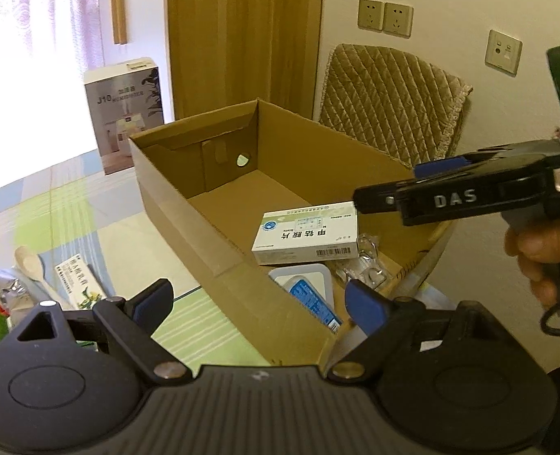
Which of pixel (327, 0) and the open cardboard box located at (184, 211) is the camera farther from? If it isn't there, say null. pixel (327, 0)
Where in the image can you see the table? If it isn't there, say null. (74, 211)
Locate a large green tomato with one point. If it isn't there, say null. null
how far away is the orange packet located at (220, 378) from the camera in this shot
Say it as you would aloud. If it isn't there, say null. null
